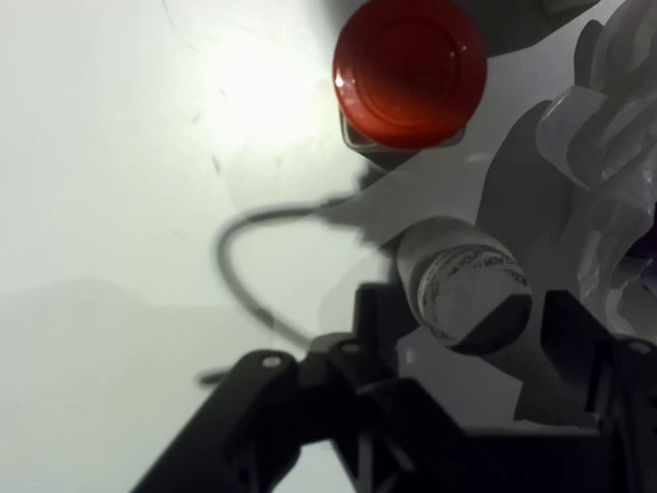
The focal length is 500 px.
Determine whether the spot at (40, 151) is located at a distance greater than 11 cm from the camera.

Yes.

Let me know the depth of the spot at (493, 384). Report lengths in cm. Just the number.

26.8

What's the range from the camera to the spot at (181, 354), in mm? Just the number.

279

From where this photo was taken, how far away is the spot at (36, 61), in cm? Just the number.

25.4

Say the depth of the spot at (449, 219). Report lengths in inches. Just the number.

9.2

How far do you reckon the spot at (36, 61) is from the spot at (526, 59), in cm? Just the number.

23.4

